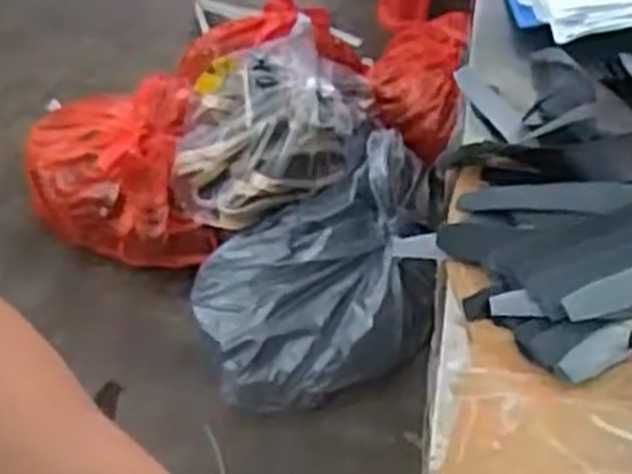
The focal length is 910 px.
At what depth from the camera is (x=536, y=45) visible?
559 mm

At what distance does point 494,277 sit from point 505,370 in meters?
0.05

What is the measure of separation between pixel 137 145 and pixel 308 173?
238 millimetres

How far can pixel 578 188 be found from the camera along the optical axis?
0.43 metres

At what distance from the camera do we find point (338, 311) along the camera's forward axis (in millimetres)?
1196

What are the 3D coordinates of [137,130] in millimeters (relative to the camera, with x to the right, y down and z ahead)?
(-246, -148, 1285)

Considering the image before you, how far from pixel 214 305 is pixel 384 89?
1.517 feet

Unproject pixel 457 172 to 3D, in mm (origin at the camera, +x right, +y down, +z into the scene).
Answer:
(77, -35, 488)

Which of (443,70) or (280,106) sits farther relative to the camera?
(443,70)

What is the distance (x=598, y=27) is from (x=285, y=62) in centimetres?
75.2

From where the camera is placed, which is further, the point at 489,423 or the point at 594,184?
the point at 594,184

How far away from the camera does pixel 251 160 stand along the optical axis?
47.98 inches

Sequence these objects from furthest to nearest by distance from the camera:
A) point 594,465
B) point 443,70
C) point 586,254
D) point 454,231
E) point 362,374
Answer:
point 443,70
point 362,374
point 454,231
point 586,254
point 594,465

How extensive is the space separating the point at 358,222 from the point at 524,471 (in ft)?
2.89

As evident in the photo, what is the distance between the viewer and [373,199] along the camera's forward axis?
4.068 feet

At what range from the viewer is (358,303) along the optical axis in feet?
3.96

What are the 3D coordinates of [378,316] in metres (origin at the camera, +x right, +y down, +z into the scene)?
(0.085, 0.106, 1.209)

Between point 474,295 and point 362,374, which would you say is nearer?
point 474,295

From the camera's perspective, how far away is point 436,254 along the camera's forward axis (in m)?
0.45

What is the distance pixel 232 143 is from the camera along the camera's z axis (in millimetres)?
1220

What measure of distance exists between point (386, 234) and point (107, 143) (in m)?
0.41

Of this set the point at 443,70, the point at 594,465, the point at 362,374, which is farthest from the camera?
the point at 443,70

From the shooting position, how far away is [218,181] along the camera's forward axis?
1.24m
